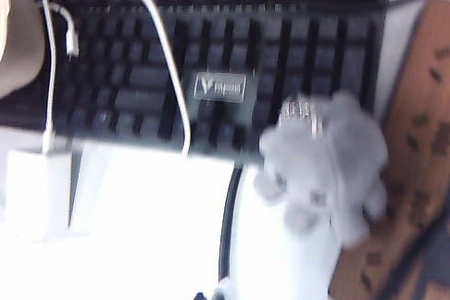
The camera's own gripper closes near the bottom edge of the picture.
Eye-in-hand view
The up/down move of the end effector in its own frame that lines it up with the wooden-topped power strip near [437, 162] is 0.06 m down.
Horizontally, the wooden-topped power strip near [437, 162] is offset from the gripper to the right.
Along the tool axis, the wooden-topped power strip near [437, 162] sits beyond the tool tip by 0.14 m.
